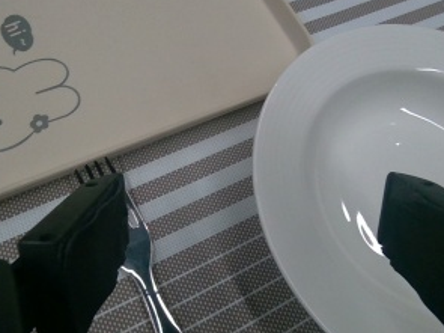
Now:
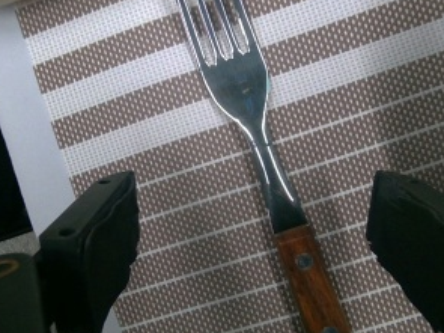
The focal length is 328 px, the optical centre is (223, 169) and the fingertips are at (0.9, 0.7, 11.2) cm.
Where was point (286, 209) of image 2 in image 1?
out of view
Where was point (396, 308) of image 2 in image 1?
out of view
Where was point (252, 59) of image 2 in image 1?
[140, 231]
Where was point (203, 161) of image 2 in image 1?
[110, 307]
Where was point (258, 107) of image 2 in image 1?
[145, 263]
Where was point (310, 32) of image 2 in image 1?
[171, 213]
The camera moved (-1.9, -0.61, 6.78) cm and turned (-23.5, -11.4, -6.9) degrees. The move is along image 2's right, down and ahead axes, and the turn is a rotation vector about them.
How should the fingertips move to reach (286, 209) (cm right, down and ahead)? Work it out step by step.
In image 1: out of view, so can't triangulate
Estimated depth ≈ 12.1 cm
Right of the camera = (x - centre x) * depth / focal length = (286 - 223) * 12.1 / 328 = 2.3 cm
Down from the camera = (y - centre y) * depth / focal length = (209 - 169) * 12.1 / 328 = 1.5 cm
From the fingertips = (right, down, depth) - fingertips = (2.3, 1.5, 12.1) - (0.9, 0.7, 11.2) = (1.4, 0.8, 0.9) cm
Between the fingers? maybe
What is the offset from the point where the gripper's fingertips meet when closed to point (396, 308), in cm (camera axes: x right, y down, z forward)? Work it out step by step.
In image 1: out of view, so can't triangulate
Estimated depth ≈ 12.2 cm
Right of the camera = (x - centre x) * depth / focal length = (396 - 223) * 12.2 / 328 = 6.4 cm
Down from the camera = (y - centre y) * depth / focal length = (308 - 169) * 12.2 / 328 = 5.2 cm
From the fingertips = (right, down, depth) - fingertips = (6.4, 5.2, 12.2) - (0.9, 0.7, 11.2) = (5.5, 4.5, 1.0) cm
Between the fingers? no
